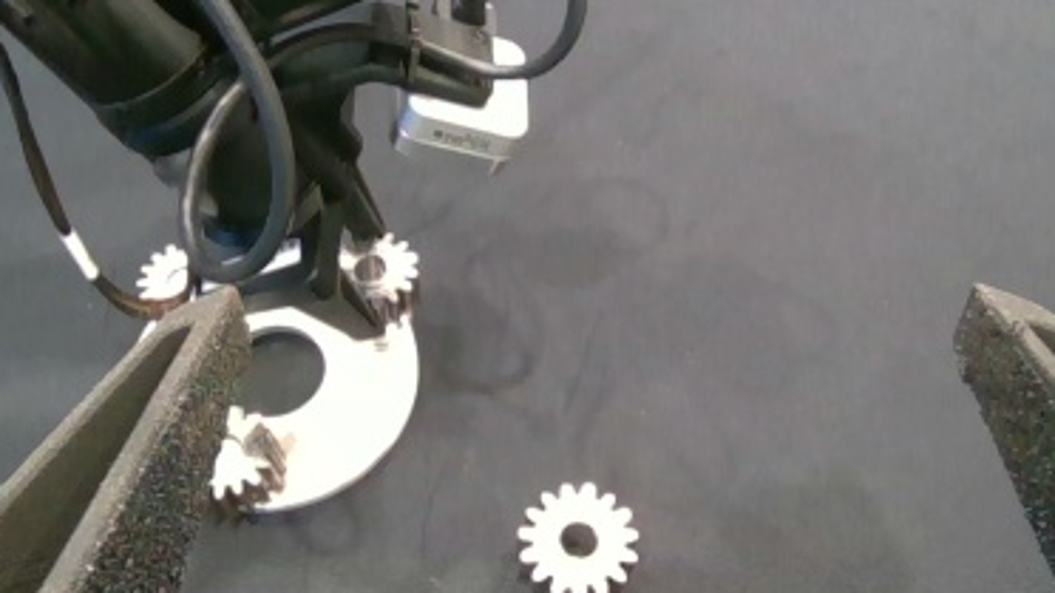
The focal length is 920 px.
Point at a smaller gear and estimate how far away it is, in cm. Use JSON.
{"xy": [577, 557], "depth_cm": 39.2}
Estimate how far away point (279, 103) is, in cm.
27.9
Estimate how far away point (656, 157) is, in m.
0.517
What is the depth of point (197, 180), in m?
0.294
